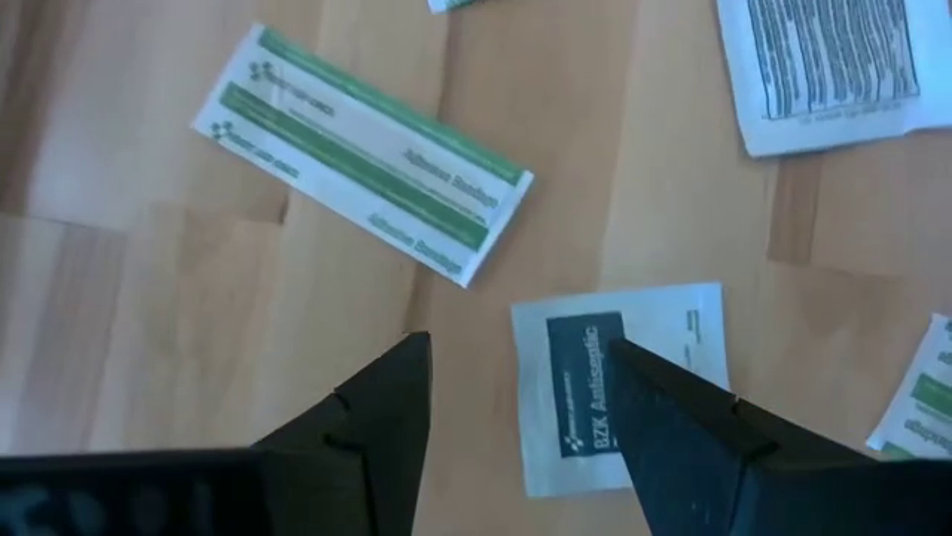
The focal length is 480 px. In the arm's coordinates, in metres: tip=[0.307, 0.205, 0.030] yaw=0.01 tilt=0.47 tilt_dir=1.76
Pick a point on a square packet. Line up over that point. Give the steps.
Square packet: pixel (576, 390)
Spot straight below the gripper: (525, 352)
Offset right in the image ~ 0.014 m
Offset up in the image ~ -0.010 m
Image right, in the arm's axes = (cos(yaw), sin(yaw)) = (cos(0.01), sin(0.01)) = (1.000, 0.010)
Image up, in the arm's axes = (-sin(yaw), cos(yaw)) = (-0.010, 1.000)
Move = offset right * image right + offset up * image up = 0.014 * (1.000, 0.010) + (-0.010) * (-0.010, 1.000) = (0.014, -0.010) m
Goal = tip + move = (0.307, 0.205) + (0.014, -0.010) = (0.321, 0.195) m
Distance to move = sqrt(0.014**2 + (-0.010)**2) = 0.017 m
Lined up to begin with (within 0.02 m)? 0.017 < 0.02, so yes
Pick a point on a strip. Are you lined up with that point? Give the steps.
Strip: pixel (365, 149)
Spot straight below the gripper: (525, 352)
Offset right in the image ~ -0.042 m
Offset up in the image ~ 0.054 m
Image right, in the arm's axes = (cos(yaw), sin(yaw)) = (cos(0.01), sin(0.01)) = (1.000, 0.010)
Image up, in the arm's axes = (-sin(yaw), cos(yaw)) = (-0.010, 1.000)
Move = offset right * image right + offset up * image up = -0.042 * (1.000, 0.010) + 0.054 * (-0.010, 1.000) = (-0.043, 0.054) m
Goal = tip + move = (0.307, 0.205) + (-0.043, 0.054) = (0.264, 0.259) m
Distance to move = sqrt((-0.043)**2 + 0.054**2) = 0.069 m
Lined up (within 0.02 m)? 0.069 >= 0.02, so no
